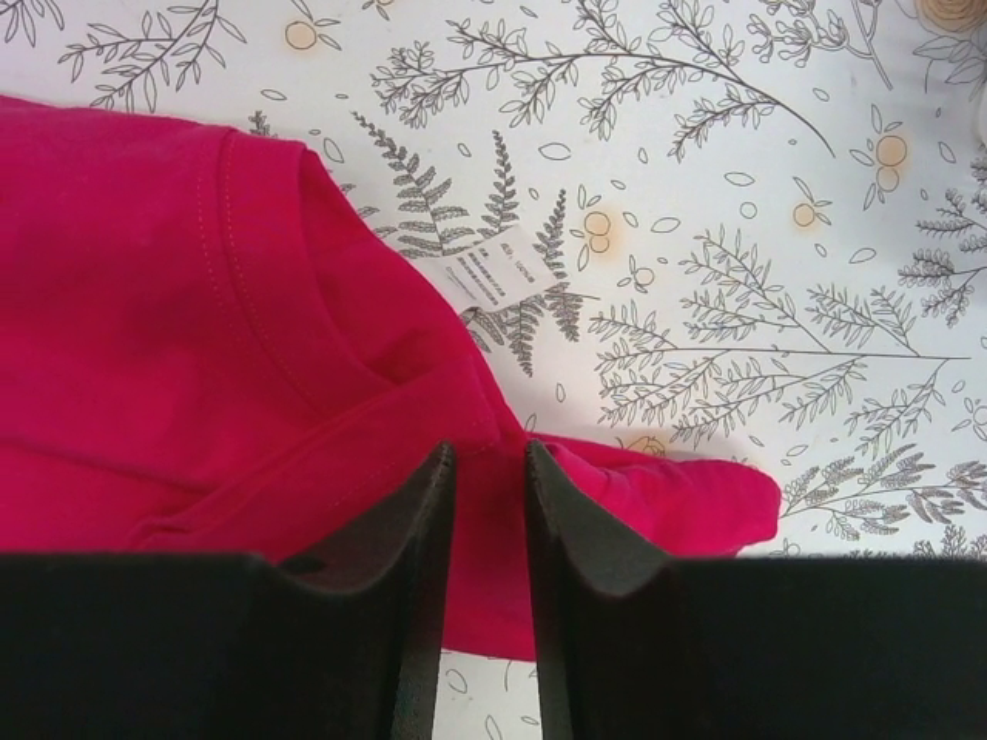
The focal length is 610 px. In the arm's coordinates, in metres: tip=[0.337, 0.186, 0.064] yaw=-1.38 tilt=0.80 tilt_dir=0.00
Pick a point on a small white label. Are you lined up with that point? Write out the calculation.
Small white label: pixel (501, 270)
Spot straight below the gripper: (477, 440)
Gap right in the picture ≈ 0.013 m
Gap up in the picture ≈ 0.050 m
Picture right, in the arm's axes = (cos(yaw), sin(yaw)) = (cos(-1.38), sin(-1.38)) = (0.190, -0.982)
Picture up, in the arm's axes = (-sin(yaw), cos(yaw)) = (0.982, 0.190)
Move = gap right × picture right + gap up × picture up = 0.013 × (0.190, -0.982) + 0.050 × (0.982, 0.190) = (0.052, -0.003) m
Goal = tip + move = (0.337, 0.186) + (0.052, -0.003) = (0.389, 0.183) m
Distance to move = √(0.052² + (-0.003)²) = 0.052 m
Lined up (within 0.02 m)? 0.052 ≥ 0.02, so no
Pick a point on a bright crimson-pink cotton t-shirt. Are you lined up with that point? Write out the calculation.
Bright crimson-pink cotton t-shirt: pixel (232, 370)
Spot straight below the gripper: (477, 440)
Gap right in the picture ≈ -0.068 m
Gap up in the picture ≈ 0.019 m
Picture right, in the arm's axes = (cos(yaw), sin(yaw)) = (cos(-1.38), sin(-1.38)) = (0.190, -0.982)
Picture up, in the arm's axes = (-sin(yaw), cos(yaw)) = (0.982, 0.190)
Move = gap right × picture right + gap up × picture up = -0.068 × (0.190, -0.982) + 0.019 × (0.982, 0.190) = (0.006, 0.070) m
Goal = tip + move = (0.337, 0.186) + (0.006, 0.070) = (0.343, 0.256) m
Distance to move = √(0.006² + 0.070²) = 0.070 m
Lined up (within 0.02 m)? 0.070 ≥ 0.02, so no
